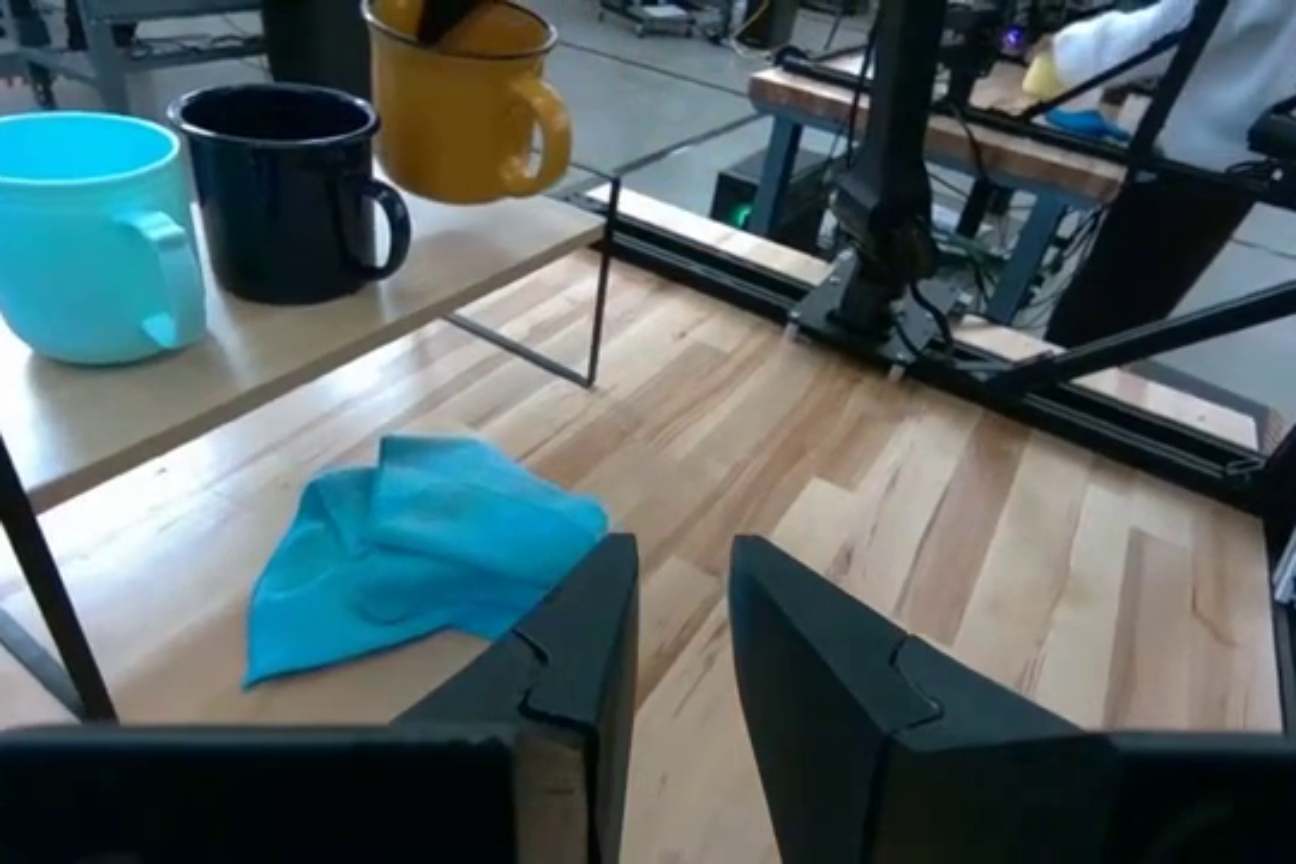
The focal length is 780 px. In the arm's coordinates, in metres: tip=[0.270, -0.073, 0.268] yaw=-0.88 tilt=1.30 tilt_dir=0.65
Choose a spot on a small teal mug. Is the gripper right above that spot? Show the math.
Small teal mug: at (126, 308)
Where the gripper would land: below the image
Offset right in the image ≈ -0.213 m
Offset up in the image ≈ 0.221 m
Image right, in the arm's axes = (cos(yaw), sin(yaw)) = (cos(-0.88), sin(-0.88)) = (0.637, -0.771)
Image up, in the arm's axes = (-sin(yaw), cos(yaw)) = (0.771, 0.637)
Move = offset right × image right + offset up × image up = -0.213 × (0.637, -0.771) + 0.221 × (0.771, 0.637) = (0.035, 0.305) m
New position = tip + move = (0.270, -0.073) + (0.035, 0.305) = (0.305, 0.232) m
Distance to move = √(0.035² + 0.305²) = 0.307 m
Lined up (within 0.02 m)? 0.307 ≥ 0.02, so no
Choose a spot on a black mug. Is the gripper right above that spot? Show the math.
Black mug: at (291, 190)
Where the gripper would land: below the image
Offset right in the image ≈ -0.166 m
Offset up in the image ≈ 0.297 m
Image right, in the arm's axes = (cos(yaw), sin(yaw)) = (cos(-0.88), sin(-0.88)) = (0.637, -0.771)
Image up, in the arm's axes = (-sin(yaw), cos(yaw)) = (0.771, 0.637)
Move = offset right × image right + offset up × image up = -0.166 × (0.637, -0.771) + 0.297 × (0.771, 0.637) = (0.123, 0.317) m
New position = tip + move = (0.270, -0.073) + (0.123, 0.317) = (0.393, 0.244) m
Distance to move = √(0.123² + 0.317²) = 0.340 m
Lined up (within 0.02 m)? 0.340 ≥ 0.02, so no
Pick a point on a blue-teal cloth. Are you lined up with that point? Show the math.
Blue-teal cloth: at (435, 538)
Where the gripper would land: below the image
Offset right in the image ≈ -0.085 m
Offset up in the image ≈ 0.239 m
Image right, in the arm's axes = (cos(yaw), sin(yaw)) = (cos(-0.88), sin(-0.88)) = (0.637, -0.771)
Image up, in the arm's axes = (-sin(yaw), cos(yaw)) = (0.771, 0.637)
Move = offset right × image right + offset up × image up = -0.085 × (0.637, -0.771) + 0.239 × (0.771, 0.637) = (0.130, 0.218) m
New position = tip + move = (0.270, -0.073) + (0.130, 0.218) = (0.400, 0.145) m
Distance to move = √(0.130² + 0.218²) = 0.254 m
Lined up (within 0.02 m)? 0.254 ≥ 0.02, so no
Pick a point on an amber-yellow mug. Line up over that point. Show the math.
Amber-yellow mug: at (466, 97)
Where the gripper would land: below the image
Offset right in the image ≈ -0.097 m
Offset up in the image ≈ 0.382 m
Image right, in the arm's axes = (cos(yaw), sin(yaw)) = (cos(-0.88), sin(-0.88)) = (0.637, -0.771)
Image up, in the arm's axes = (-sin(yaw), cos(yaw)) = (0.771, 0.637)
Move = offset right × image right + offset up × image up = -0.097 × (0.637, -0.771) + 0.382 × (0.771, 0.637) = (0.233, 0.318) m
New position = tip + move = (0.270, -0.073) + (0.233, 0.318) = (0.503, 0.245) m
Distance to move = √(0.233² + 0.318²) = 0.394 m
Lined up to begin with (within 0.02 m)? 0.394 ≥ 0.02, so no
